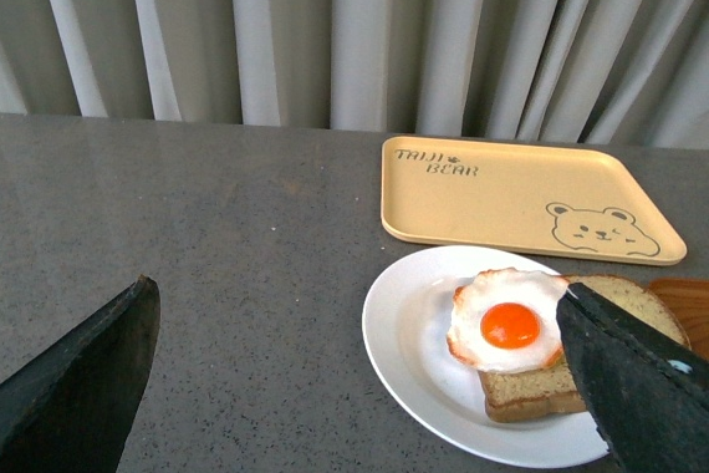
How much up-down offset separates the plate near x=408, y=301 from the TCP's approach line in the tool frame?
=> Nudge it 8.5 inches down.
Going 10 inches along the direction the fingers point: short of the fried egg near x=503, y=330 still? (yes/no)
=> No
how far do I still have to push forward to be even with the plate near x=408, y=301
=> Around 9.1 inches to go.
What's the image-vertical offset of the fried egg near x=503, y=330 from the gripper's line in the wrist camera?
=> That's 7.8 inches down, gripper frame.
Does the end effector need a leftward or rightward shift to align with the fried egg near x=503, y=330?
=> My answer: right.
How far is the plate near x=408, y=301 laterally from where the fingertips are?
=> Should be 2.9 inches to the right.
